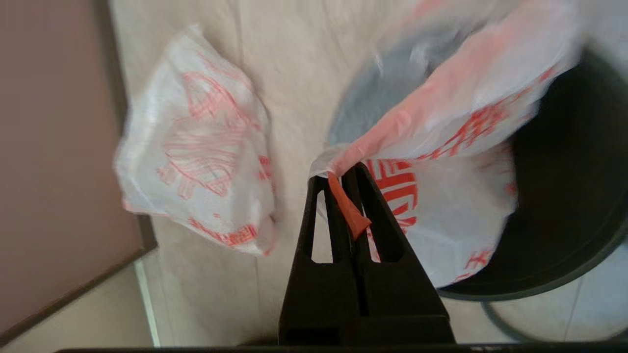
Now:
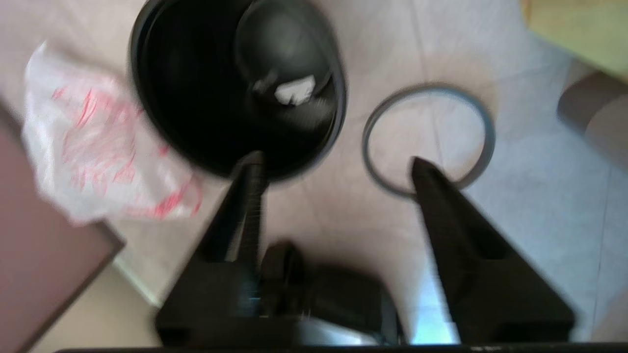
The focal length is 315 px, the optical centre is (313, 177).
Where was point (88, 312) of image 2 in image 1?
[84, 307]
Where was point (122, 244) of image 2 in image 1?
[153, 247]
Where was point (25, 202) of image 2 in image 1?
[89, 168]
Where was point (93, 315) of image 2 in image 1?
[87, 314]
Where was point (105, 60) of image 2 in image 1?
[245, 62]
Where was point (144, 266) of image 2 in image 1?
[162, 278]
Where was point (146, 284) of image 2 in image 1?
[153, 297]
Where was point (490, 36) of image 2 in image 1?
out of view
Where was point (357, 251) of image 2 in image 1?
out of view
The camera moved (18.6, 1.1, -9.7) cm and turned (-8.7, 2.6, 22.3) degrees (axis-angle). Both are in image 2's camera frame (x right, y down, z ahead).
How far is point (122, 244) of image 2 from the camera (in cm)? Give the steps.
In image 1: (153, 247)
Lens distortion: small
Corrected for the turn = (153, 247) rotated by (8.7, -2.6, -22.3) degrees = (170, 257)
Parallax in x = 170 - 122 = 48 px
Pixels from centre = 170 - 313 = -143 px
Depth = (focal length * move right - pixels from centre * move ahead) / parallax = (315 * 18.6 - (-143) * (-9.7)) / 48 = (5859 - 1387.1) / 48 = 4471.9 / 48 = 93.2 cm
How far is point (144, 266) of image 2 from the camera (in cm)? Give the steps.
In image 1: (162, 278)
Lens distortion: small
Corrected for the turn = (162, 278) rotated by (8.7, -2.6, -22.3) degrees = (192, 280)
Parallax in x = 192 - 144 = 48 px
Pixels from centre = 192 - 313 = -121 px
Depth = (focal length * move right - pixels from centre * move ahead) / parallax = (315 * 18.6 - (-121) * (-9.7)) / 48 = (5859 - 1173.7) / 48 = 4685.3 / 48 = 97.6 cm
